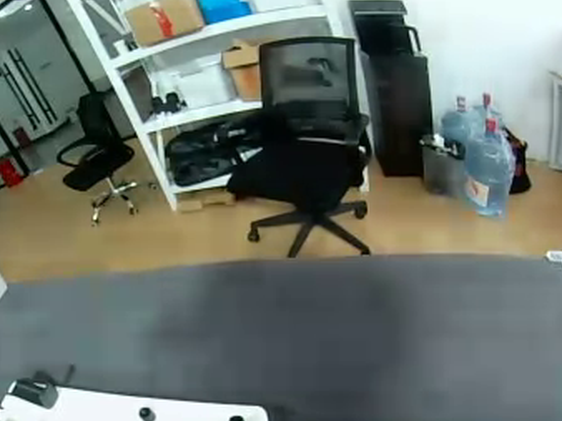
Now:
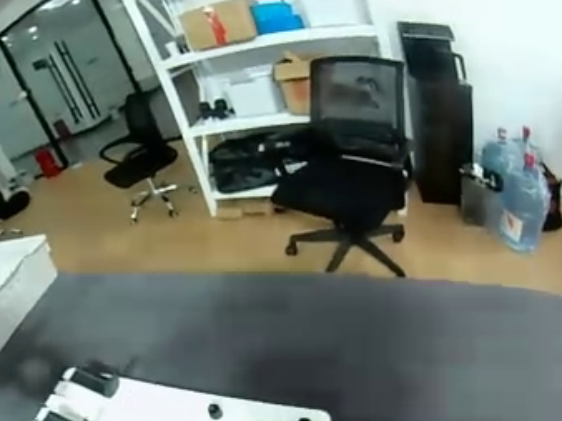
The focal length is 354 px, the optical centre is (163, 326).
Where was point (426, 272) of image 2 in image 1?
[392, 246]
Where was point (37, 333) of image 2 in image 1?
out of view
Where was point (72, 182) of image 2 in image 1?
[34, 189]
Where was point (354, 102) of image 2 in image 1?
[307, 83]
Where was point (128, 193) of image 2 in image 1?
[89, 195]
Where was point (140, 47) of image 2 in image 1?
[90, 48]
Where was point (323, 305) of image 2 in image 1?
[260, 294]
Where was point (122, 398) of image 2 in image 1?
[61, 408]
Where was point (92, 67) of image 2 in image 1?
[46, 71]
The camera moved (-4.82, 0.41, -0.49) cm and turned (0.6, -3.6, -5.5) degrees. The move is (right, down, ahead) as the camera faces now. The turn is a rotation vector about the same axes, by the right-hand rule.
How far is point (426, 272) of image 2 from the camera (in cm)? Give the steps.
Match in image 1: (392, 246)
Lens distortion: too large to triangulate
Depth ≈ 119.2 cm
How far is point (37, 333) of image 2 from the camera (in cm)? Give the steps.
Match in image 1: out of view, so can't triangulate
Depth ≈ 51.2 cm
